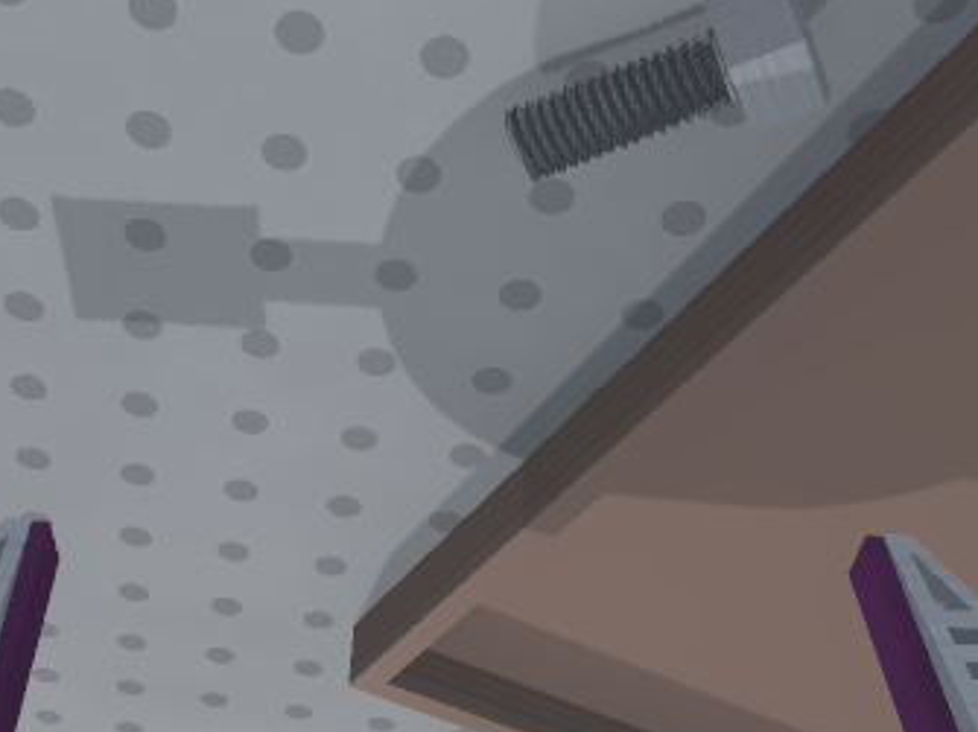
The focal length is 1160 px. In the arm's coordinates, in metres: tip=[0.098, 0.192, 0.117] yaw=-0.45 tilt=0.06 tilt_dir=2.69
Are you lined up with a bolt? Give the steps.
Bolt: at (634, 103)
Going straight down, the gripper lands at: (457, 303)
Offset right in the picture ≈ 0.018 m
Offset up in the picture ≈ 0.042 m
Picture right, in the arm's axes = (cos(yaw), sin(yaw)) = (cos(-0.45), sin(-0.45)) = (0.900, -0.435)
Picture up, in the arm's axes = (-sin(yaw), cos(yaw)) = (0.435, 0.900)
Move = offset right × picture right + offset up × picture up = 0.018 × (0.900, -0.435) + 0.042 × (0.435, 0.900) = (0.034, 0.030) m
Target = tip + move = (0.098, 0.192) + (0.034, 0.030) = (0.132, 0.222) m
Distance to move = √(0.034² + 0.030²) = 0.045 m
Lined up (within 0.02 m)? 0.045 ≥ 0.02, so no
